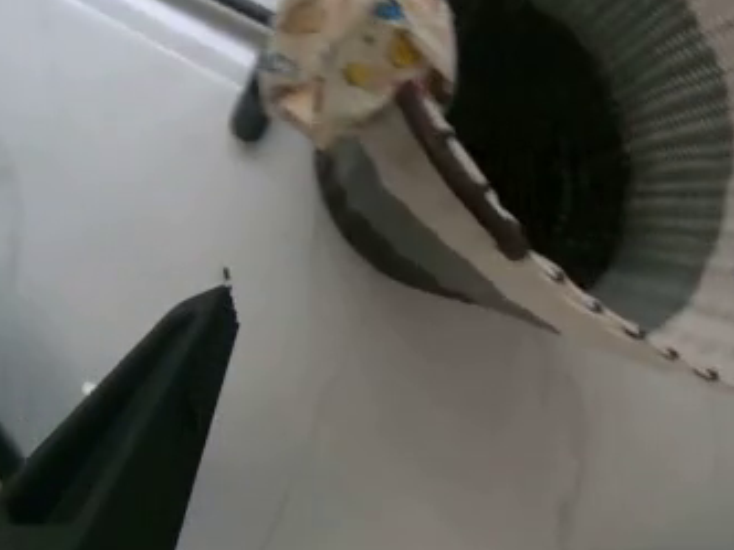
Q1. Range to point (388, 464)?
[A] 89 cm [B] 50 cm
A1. [A] 89 cm

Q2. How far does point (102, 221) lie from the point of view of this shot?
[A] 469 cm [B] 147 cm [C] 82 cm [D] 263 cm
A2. [C] 82 cm

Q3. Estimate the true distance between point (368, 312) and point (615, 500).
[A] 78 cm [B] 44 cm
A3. [B] 44 cm

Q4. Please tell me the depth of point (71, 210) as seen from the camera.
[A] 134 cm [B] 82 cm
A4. [B] 82 cm

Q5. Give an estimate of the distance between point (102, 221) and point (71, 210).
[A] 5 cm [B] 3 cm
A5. [B] 3 cm

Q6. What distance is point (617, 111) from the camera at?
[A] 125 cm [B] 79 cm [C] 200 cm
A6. [B] 79 cm

